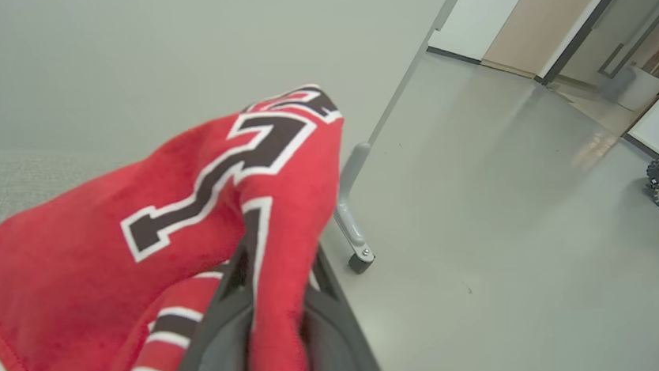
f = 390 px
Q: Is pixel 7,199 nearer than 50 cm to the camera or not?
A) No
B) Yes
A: B
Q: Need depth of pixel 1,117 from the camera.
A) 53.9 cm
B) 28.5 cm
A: A
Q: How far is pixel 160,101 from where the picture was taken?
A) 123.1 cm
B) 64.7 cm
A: B
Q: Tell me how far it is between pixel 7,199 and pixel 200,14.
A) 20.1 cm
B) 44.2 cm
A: B
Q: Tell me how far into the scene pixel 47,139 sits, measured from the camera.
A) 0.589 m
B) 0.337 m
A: A
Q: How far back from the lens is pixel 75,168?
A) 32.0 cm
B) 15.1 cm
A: A
